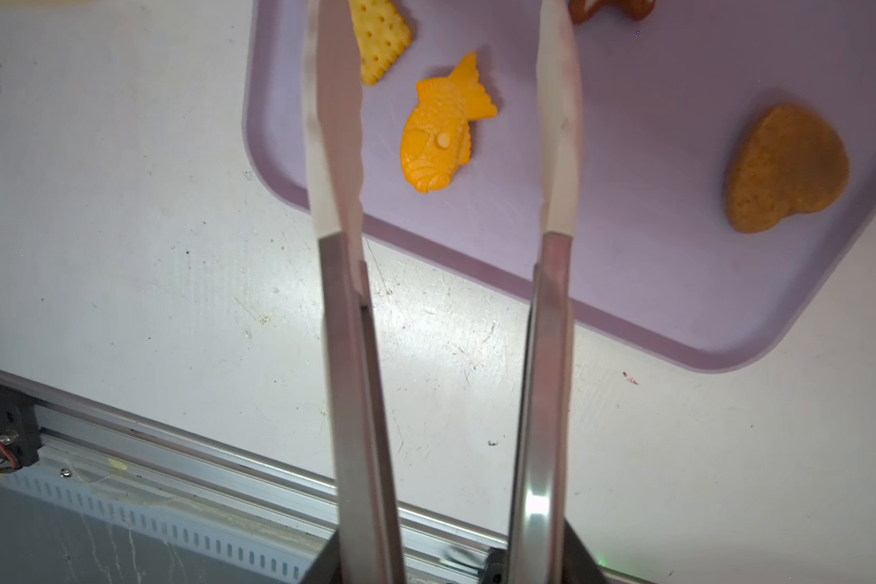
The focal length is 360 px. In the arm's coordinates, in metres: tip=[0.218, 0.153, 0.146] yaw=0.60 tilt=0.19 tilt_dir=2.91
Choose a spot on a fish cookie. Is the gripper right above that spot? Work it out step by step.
Fish cookie: at (440, 131)
Going straight down, the gripper lands at: (489, 323)
Gap right in the picture ≈ -0.028 m
Gap up in the picture ≈ 0.103 m
Picture right, in the arm's axes = (cos(yaw), sin(yaw)) = (cos(0.60), sin(0.60)) = (0.825, 0.565)
Picture up, in the arm's axes = (-sin(yaw), cos(yaw)) = (-0.565, 0.825)
Move = gap right × picture right + gap up × picture up = -0.028 × (0.825, 0.565) + 0.103 × (-0.565, 0.825) = (-0.081, 0.069) m
New position = tip + move = (0.218, 0.153) + (-0.081, 0.069) = (0.137, 0.222) m
Length of the move = √((-0.081)² + 0.069²) = 0.106 m
Lined up (within 0.02 m)? 0.106 ≥ 0.02, so no
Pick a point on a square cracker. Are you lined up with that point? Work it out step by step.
Square cracker: at (378, 36)
Going straight down, the gripper lands at: (489, 323)
Gap right in the picture ≈ -0.059 m
Gap up in the picture ≈ 0.144 m
Picture right, in the arm's axes = (cos(yaw), sin(yaw)) = (cos(0.60), sin(0.60)) = (0.825, 0.565)
Picture up, in the arm's axes = (-sin(yaw), cos(yaw)) = (-0.565, 0.825)
Move = gap right × picture right + gap up × picture up = -0.059 × (0.825, 0.565) + 0.144 × (-0.565, 0.825) = (-0.130, 0.085) m
New position = tip + move = (0.218, 0.153) + (-0.130, 0.085) = (0.088, 0.238) m
Length of the move = √((-0.130)² + 0.085²) = 0.155 m
Lined up (within 0.02 m)? 0.155 ≥ 0.02, so no
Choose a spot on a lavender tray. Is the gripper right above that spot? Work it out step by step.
Lavender tray: at (679, 270)
Going straight down, the gripper lands at: (489, 323)
Gap right in the picture ≈ 0.108 m
Gap up in the picture ≈ 0.037 m
Picture right, in the arm's axes = (cos(yaw), sin(yaw)) = (cos(0.60), sin(0.60)) = (0.825, 0.565)
Picture up, in the arm's axes = (-sin(yaw), cos(yaw)) = (-0.565, 0.825)
Move = gap right × picture right + gap up × picture up = 0.108 × (0.825, 0.565) + 0.037 × (-0.565, 0.825) = (0.068, 0.092) m
New position = tip + move = (0.218, 0.153) + (0.068, 0.092) = (0.286, 0.245) m
Length of the move = √(0.068² + 0.092²) = 0.114 m
Lined up (within 0.02 m)? 0.114 ≥ 0.02, so no
